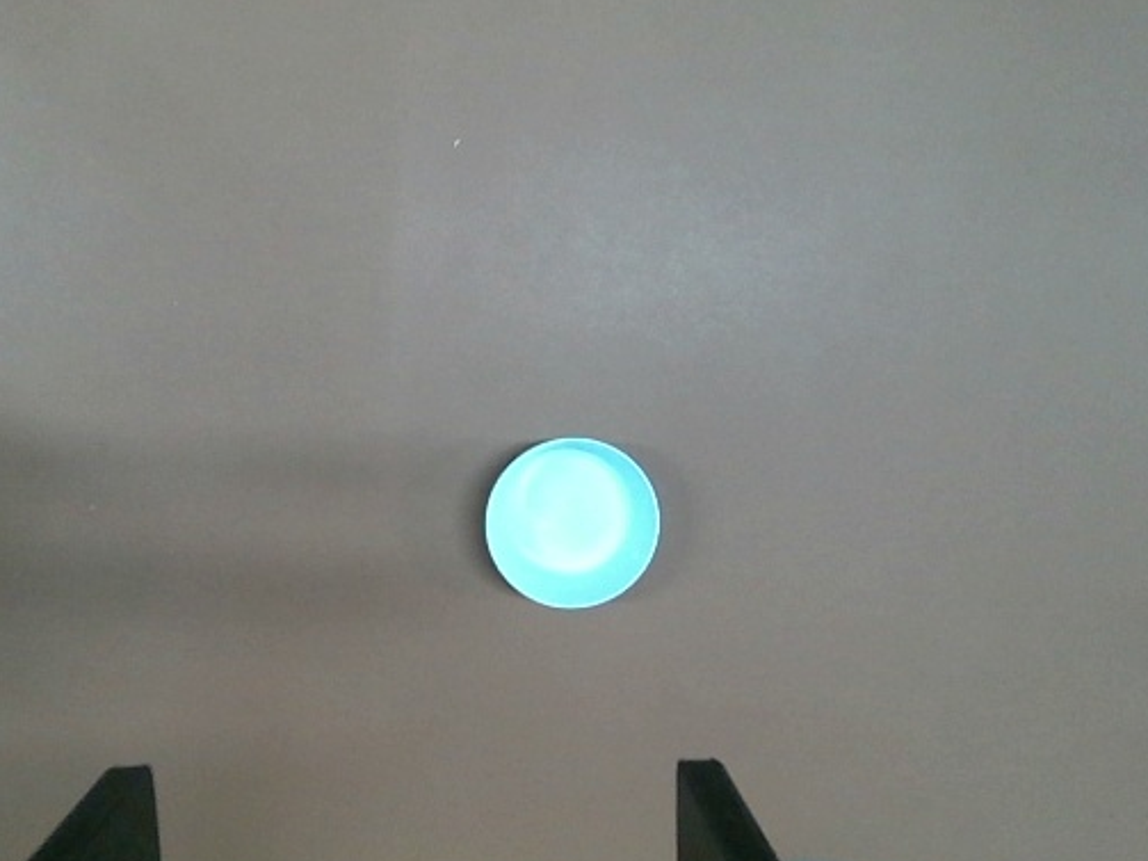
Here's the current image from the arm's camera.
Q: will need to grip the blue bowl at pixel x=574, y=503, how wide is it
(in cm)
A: 12.2 cm
